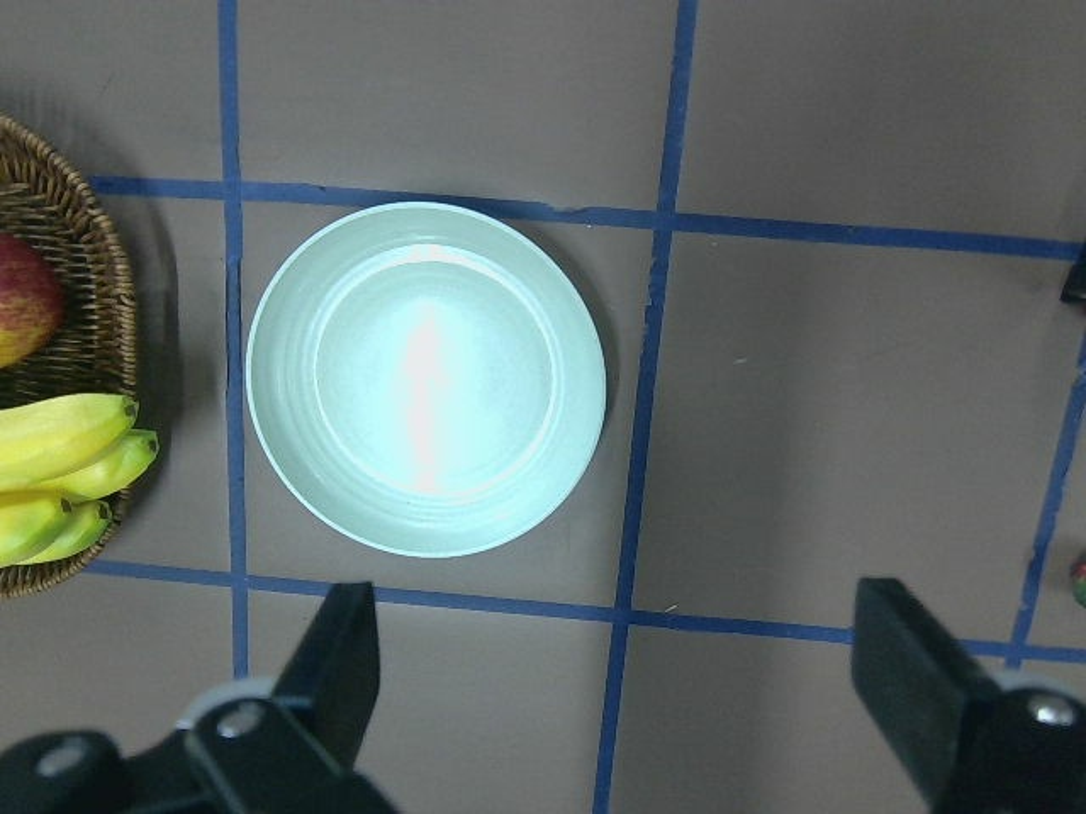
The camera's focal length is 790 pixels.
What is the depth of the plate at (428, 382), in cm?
43.0
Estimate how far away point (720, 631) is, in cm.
48.7
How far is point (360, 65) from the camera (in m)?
0.421
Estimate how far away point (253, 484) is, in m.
0.480
